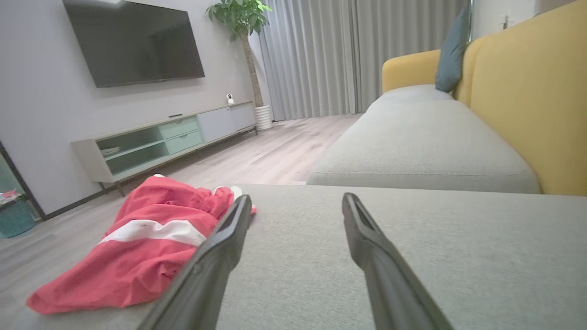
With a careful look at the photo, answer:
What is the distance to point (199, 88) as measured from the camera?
2.812 m

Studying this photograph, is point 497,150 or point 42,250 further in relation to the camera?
point 42,250

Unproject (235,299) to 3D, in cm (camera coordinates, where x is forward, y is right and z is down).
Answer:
(25.4, -6.5, 13.1)

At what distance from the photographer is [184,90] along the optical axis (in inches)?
103.55

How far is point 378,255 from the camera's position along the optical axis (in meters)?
0.077

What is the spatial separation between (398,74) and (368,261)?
2.895m

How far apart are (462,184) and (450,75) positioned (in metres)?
1.329

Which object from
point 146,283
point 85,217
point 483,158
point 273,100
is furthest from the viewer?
point 273,100

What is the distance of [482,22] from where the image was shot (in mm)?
2081

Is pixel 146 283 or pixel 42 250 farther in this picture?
pixel 42 250

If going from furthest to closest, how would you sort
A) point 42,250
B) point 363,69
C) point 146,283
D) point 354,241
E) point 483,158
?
point 363,69, point 42,250, point 483,158, point 146,283, point 354,241

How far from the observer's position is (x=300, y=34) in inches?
136.35

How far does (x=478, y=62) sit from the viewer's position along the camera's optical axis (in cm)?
110.2

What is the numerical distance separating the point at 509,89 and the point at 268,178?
4.256 feet

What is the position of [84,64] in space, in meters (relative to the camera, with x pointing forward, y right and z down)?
(1.787, -1.732, -0.981)

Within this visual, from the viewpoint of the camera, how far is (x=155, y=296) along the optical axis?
0.889 feet

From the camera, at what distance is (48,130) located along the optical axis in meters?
1.615

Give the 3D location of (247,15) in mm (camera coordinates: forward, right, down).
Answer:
(2968, -620, -2245)

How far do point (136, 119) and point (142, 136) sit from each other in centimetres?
33.1

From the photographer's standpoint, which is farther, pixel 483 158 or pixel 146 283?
pixel 483 158

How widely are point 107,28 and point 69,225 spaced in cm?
165.9

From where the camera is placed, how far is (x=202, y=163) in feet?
7.766

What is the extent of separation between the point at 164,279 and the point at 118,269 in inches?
3.18
